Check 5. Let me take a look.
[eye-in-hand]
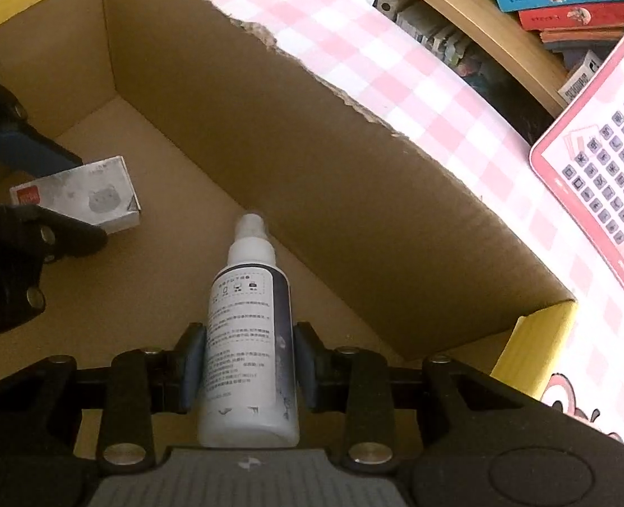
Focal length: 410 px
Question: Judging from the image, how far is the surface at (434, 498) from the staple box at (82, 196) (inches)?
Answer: 6.5

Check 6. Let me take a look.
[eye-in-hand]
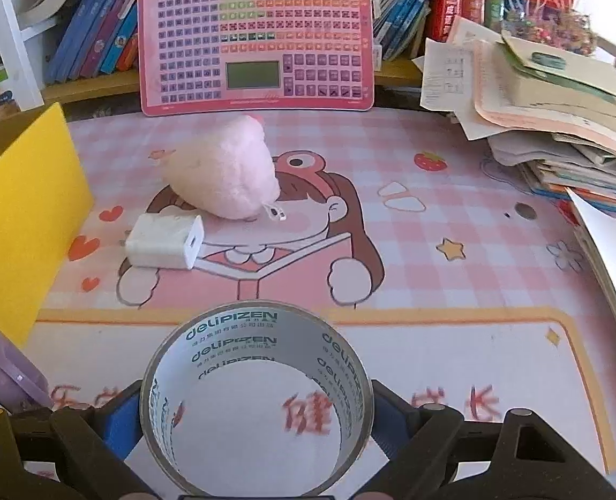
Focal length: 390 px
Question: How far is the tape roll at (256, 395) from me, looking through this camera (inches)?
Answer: 8.9

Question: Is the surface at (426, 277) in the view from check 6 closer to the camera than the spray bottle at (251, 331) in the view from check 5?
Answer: No

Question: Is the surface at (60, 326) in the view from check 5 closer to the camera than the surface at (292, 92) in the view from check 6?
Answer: Yes

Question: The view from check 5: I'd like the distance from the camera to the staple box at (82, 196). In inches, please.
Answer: 6.1

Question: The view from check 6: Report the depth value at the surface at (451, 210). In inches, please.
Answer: 14.2

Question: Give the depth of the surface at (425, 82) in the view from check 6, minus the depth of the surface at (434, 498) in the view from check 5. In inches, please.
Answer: 14.8

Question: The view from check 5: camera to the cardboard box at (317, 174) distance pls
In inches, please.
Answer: 6.1

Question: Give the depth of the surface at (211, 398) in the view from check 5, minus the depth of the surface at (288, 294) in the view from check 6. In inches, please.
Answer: -6.7

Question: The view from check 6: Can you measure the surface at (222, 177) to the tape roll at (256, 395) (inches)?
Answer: 6.4

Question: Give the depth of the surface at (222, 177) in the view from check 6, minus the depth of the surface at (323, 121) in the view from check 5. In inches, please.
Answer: 6.5

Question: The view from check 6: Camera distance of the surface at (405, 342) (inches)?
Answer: 10.1

